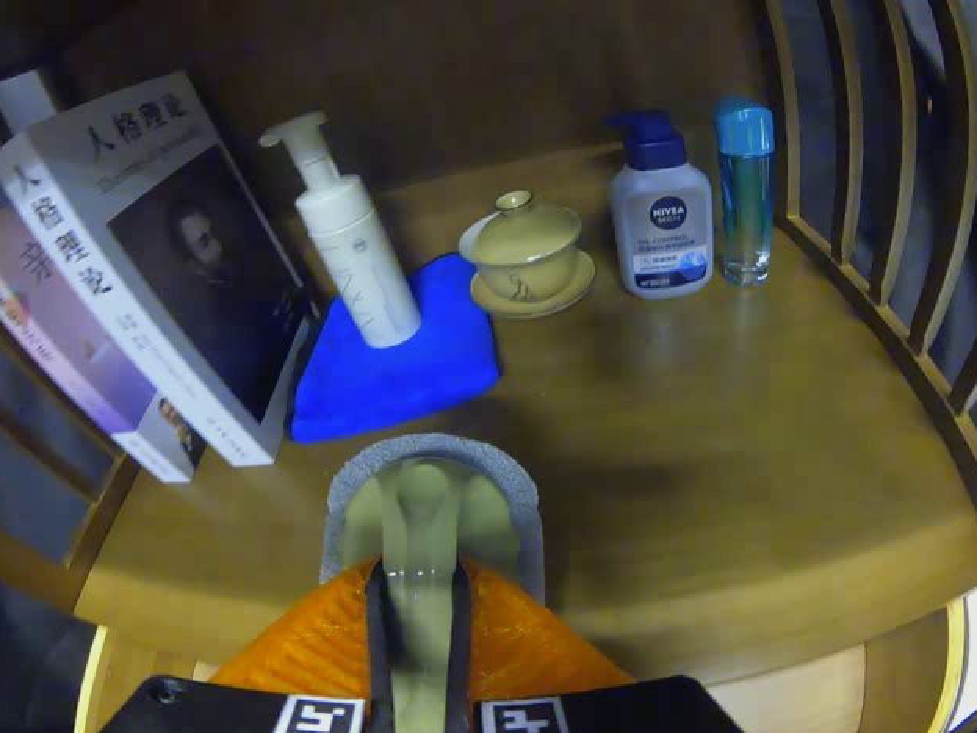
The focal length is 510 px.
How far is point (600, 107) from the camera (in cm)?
29.7
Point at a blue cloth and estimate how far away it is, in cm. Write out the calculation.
Position in the image: (367, 390)
Edges: (300, 378), (488, 318)
Size in the image = √((488 − 300)² + (378 − 318)²) = 197 px
Actual size ≈ 12.6 cm
Distance from the camera = focal length × actual size / size in the image = 510 × 12.6 / 197 = 32.6 cm
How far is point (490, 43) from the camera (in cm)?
27.3
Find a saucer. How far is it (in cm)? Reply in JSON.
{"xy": [506, 309], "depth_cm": 32.6}
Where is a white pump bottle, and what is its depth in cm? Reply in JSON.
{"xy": [346, 231], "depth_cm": 28.2}
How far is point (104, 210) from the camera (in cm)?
20.0
